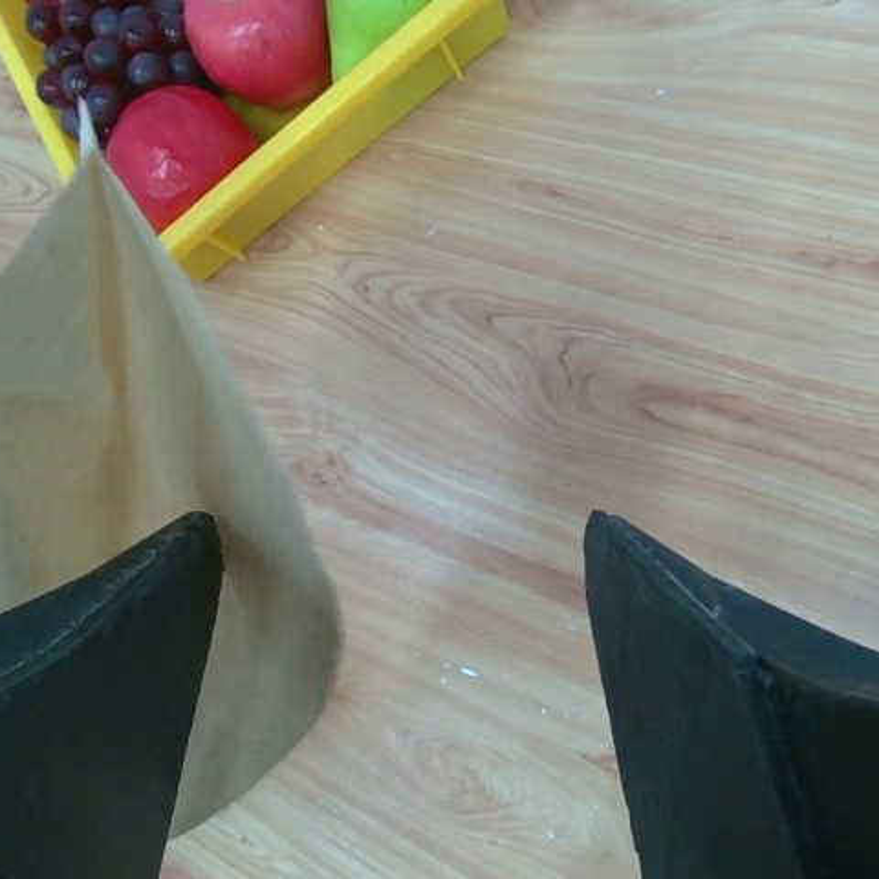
For alignment with the brown paper coffee filter, is a rightward move of the end effector required?
Answer: no
what is distance of the brown paper coffee filter to the camera
(in inches) Just the number.
Answer: 5.6
